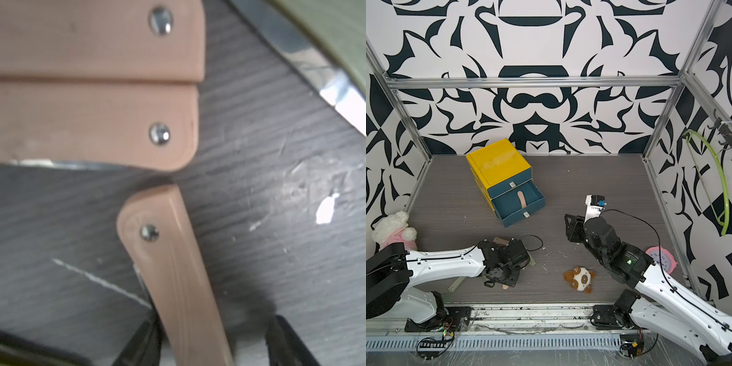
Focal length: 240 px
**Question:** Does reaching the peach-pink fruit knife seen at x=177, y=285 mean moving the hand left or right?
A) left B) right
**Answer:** A

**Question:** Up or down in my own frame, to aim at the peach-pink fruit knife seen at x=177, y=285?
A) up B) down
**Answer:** A

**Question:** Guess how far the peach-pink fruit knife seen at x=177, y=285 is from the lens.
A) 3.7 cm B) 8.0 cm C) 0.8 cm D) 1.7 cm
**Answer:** B

